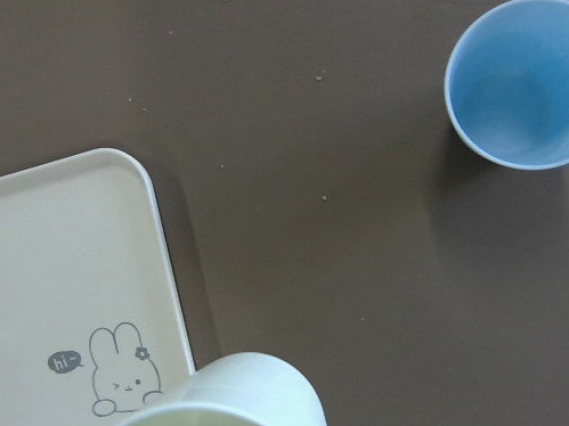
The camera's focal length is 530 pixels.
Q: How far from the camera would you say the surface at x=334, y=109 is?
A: The estimated depth of the surface at x=334, y=109 from the camera is 13.3 inches.
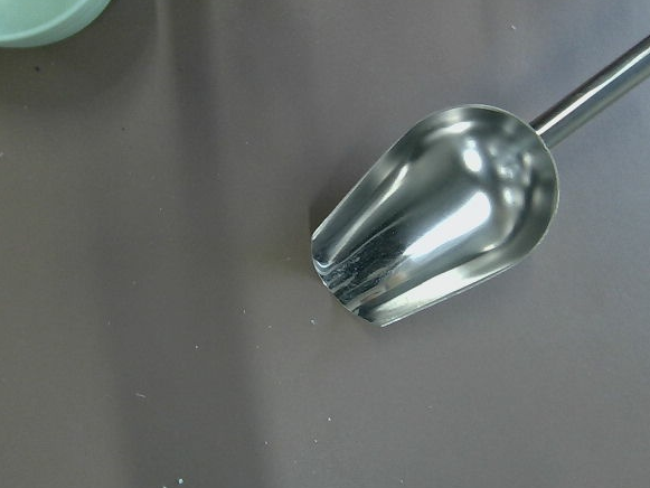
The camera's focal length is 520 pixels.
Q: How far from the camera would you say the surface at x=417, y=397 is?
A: The estimated depth of the surface at x=417, y=397 from the camera is 13.1 inches.
